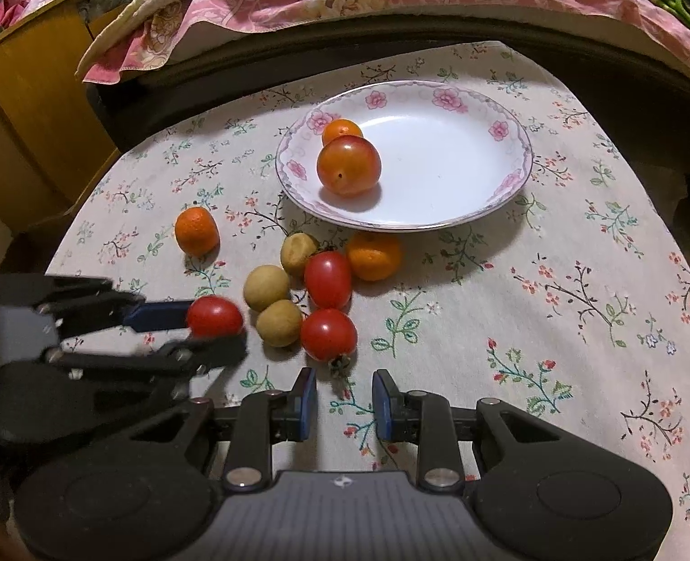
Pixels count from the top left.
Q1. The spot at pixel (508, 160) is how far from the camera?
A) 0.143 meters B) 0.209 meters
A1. B

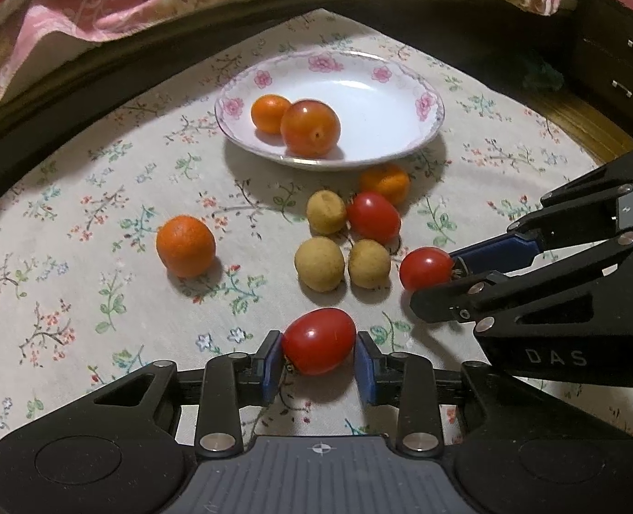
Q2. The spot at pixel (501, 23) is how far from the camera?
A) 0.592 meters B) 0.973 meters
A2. A

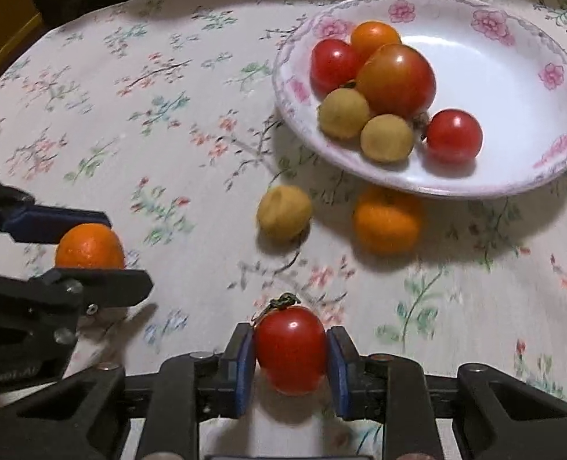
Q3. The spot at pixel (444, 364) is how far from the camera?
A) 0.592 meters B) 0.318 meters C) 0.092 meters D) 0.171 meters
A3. D

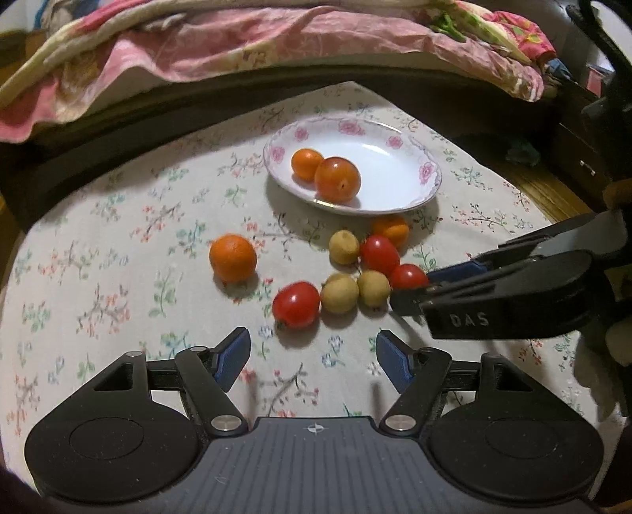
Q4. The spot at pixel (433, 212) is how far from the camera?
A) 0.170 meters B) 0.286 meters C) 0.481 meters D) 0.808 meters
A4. B

